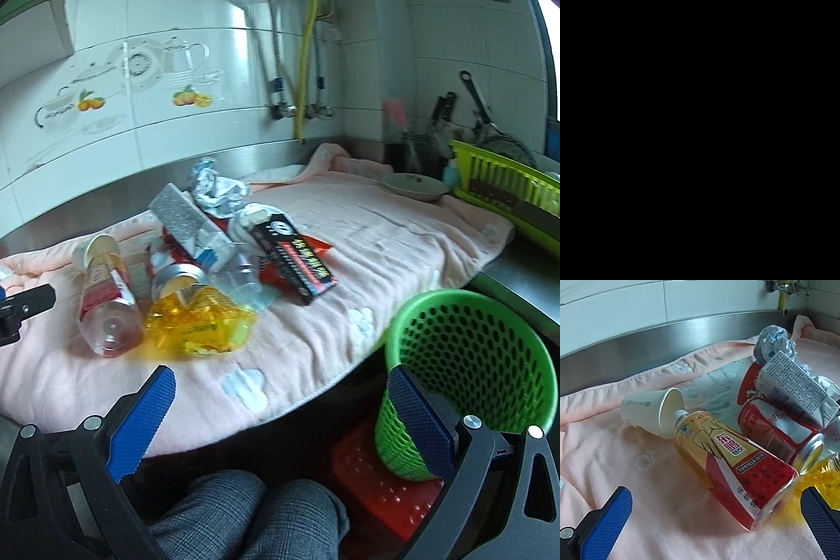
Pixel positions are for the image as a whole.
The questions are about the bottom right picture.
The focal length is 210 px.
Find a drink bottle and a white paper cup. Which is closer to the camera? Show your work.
Drink bottle: pixel (735, 468), depth ~ 18.4 cm
White paper cup: pixel (654, 410), depth ~ 27.0 cm
Compare the depths: 18.4 < 27.0
Closer to the camera: drink bottle
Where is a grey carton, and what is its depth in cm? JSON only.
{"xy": [796, 383], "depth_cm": 23.8}
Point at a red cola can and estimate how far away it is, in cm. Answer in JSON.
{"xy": [780, 431], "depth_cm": 23.7}
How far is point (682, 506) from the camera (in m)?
0.221
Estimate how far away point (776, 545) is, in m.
0.183
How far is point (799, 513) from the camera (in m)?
0.208
